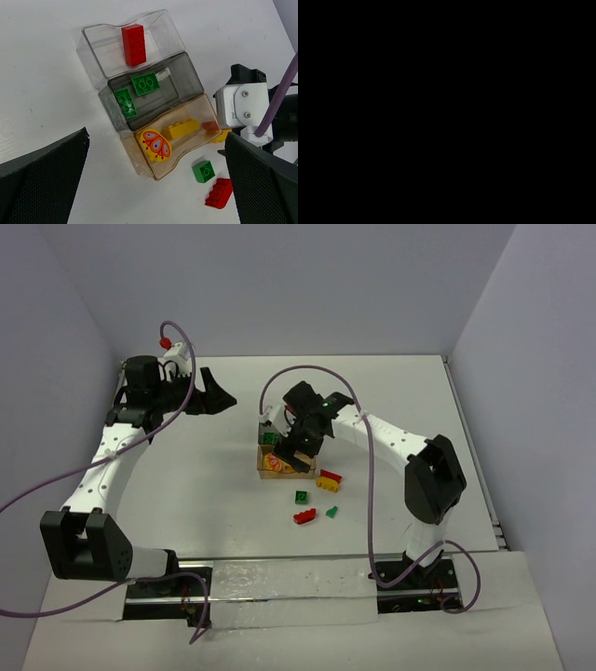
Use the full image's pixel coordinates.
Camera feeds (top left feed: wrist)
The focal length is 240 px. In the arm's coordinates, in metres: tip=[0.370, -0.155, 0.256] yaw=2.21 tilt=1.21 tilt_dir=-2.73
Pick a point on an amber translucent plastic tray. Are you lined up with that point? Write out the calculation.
Amber translucent plastic tray: at (185, 151)
Going straight down, the gripper lands at: (77, 154)
Error right in the image ~ 0.171 m
Error up in the image ~ 0.010 m
Image right, in the arm's axes = (cos(yaw), sin(yaw)) = (cos(2.21), sin(2.21)) = (-0.597, 0.803)
Image up, in the arm's axes = (-sin(yaw), cos(yaw)) = (-0.803, -0.597)
Move = error right * image right + error up * image up = 0.171 * (-0.597, 0.803) + 0.010 * (-0.803, -0.597) = (-0.110, 0.131) m
Goal = tip + move = (0.370, -0.155) + (-0.110, 0.131) = (0.260, -0.024) m
Length of the move = sqrt((-0.110)**2 + 0.131**2) = 0.171 m
Lined up (within 0.02 m)? 0.171 >= 0.02, so no
